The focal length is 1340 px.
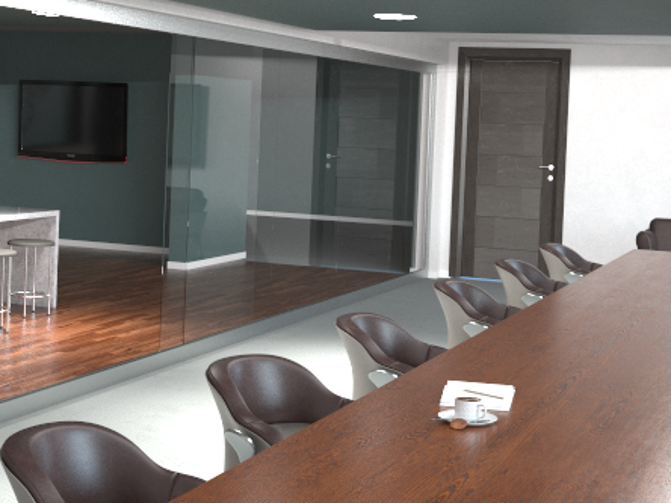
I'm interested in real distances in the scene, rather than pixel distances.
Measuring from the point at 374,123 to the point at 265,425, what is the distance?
7.44 meters

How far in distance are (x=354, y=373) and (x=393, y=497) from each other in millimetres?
1895

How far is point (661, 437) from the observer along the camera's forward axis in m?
3.28

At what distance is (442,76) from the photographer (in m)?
12.3

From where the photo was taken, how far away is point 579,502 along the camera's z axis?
2687 millimetres

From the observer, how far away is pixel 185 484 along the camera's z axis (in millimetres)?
2942

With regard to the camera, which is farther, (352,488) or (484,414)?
(484,414)

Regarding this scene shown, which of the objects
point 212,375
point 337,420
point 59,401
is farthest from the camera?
point 59,401

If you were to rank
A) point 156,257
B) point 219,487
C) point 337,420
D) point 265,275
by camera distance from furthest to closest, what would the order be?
1. point 156,257
2. point 265,275
3. point 337,420
4. point 219,487

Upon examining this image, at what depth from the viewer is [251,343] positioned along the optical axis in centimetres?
849

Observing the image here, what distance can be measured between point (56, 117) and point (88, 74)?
1.81 ft

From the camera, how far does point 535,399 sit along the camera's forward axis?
3657mm

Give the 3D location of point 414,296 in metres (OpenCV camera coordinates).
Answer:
(0.65, 0.37, 11.08)

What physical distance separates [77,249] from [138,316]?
436cm

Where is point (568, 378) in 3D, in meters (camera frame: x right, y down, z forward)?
(0.68, 0.37, 3.98)

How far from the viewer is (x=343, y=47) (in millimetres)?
9915

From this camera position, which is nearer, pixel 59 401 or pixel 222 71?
pixel 59 401

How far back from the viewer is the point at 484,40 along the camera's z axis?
39.1 ft

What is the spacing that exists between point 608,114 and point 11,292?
5.46m

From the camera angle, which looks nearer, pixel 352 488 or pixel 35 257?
pixel 352 488

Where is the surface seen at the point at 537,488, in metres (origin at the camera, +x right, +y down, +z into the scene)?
(0.41, 0.48, 2.77)

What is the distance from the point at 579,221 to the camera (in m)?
12.1

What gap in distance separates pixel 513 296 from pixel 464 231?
584 centimetres
